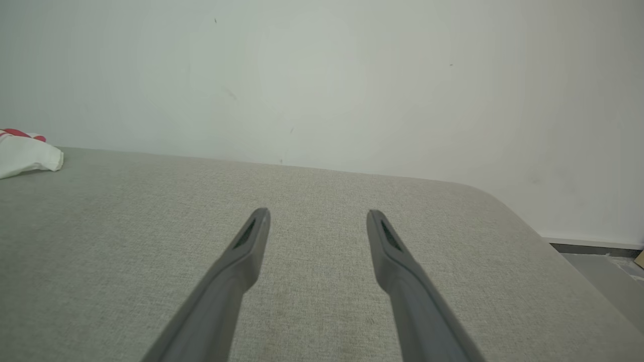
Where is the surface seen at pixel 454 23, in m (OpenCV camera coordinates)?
(0.290, -0.336, 0.520)

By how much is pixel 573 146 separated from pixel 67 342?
993 mm

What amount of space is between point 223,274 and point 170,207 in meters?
0.249

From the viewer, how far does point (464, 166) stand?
67.5 cm

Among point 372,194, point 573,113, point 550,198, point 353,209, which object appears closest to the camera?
point 353,209

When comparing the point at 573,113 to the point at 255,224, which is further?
the point at 573,113

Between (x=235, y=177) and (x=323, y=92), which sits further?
(x=323, y=92)

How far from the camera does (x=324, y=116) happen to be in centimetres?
63.0

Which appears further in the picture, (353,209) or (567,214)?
(567,214)

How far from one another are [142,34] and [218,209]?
0.554 meters

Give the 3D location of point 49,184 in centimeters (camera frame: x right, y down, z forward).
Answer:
(-34.8, 0.7, 30.0)

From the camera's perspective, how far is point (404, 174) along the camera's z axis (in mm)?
693

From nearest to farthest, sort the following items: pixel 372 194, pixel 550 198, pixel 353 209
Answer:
pixel 353 209 < pixel 372 194 < pixel 550 198

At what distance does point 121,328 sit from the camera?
0.160m

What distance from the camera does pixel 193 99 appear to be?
2.050ft

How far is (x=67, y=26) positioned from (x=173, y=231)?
27.64 inches

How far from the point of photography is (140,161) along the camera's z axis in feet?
1.264

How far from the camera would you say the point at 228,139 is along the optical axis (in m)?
0.673

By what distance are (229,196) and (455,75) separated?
56.9 centimetres

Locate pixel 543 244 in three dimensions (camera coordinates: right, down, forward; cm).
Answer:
(29.4, 8.6, 31.1)

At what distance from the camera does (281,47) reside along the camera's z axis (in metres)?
0.559

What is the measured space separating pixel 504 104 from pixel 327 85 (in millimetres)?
440

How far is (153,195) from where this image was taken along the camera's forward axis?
296 mm
